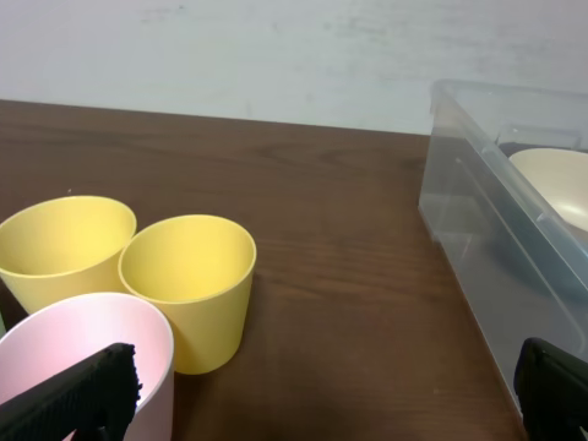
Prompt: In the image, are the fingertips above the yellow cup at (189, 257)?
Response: No.

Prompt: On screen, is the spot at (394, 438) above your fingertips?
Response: No.

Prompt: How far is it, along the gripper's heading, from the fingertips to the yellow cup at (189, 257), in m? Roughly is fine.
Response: 0.16 meters.

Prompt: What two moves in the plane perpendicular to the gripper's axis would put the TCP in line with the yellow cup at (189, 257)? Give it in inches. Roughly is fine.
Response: Left by 4 inches, down by 3 inches.

